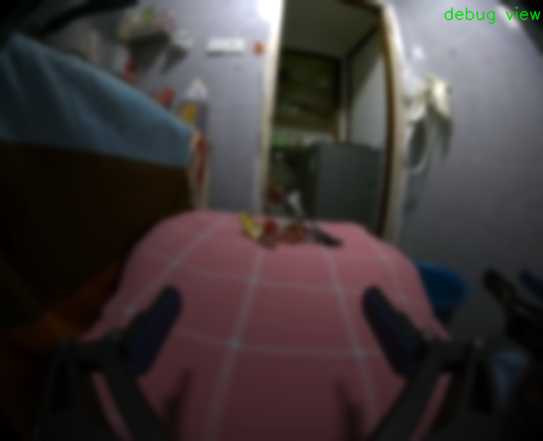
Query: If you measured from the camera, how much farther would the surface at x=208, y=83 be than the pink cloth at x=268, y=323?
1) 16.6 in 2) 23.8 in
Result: 2
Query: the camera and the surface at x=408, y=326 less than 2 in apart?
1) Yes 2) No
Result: 2
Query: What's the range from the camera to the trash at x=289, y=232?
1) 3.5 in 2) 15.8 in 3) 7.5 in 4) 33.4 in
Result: 2
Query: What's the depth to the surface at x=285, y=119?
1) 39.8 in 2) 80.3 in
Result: 2
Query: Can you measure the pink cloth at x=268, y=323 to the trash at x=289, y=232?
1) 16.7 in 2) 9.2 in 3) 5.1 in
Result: 2
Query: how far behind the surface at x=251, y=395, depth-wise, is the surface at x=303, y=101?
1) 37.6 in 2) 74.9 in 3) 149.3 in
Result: 2
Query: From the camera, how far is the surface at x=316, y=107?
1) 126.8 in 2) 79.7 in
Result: 2
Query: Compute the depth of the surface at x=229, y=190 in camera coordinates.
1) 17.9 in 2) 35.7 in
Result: 2
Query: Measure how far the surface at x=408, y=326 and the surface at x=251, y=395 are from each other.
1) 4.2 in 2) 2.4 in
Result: 1
